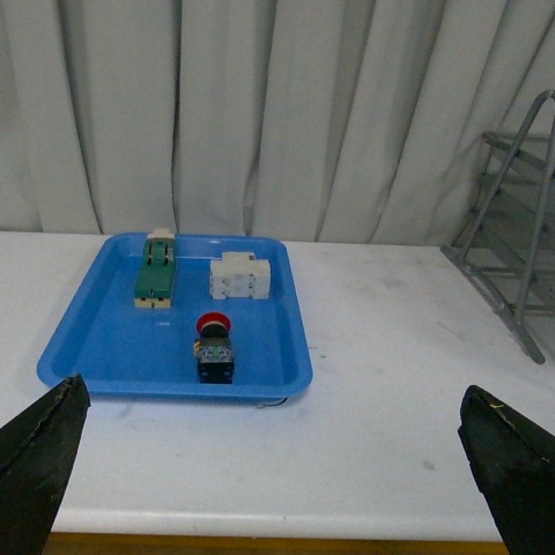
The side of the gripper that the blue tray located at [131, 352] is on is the left.
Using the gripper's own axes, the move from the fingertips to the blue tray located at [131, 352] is 0.110 m left, 0.245 m down and 0.321 m forward.
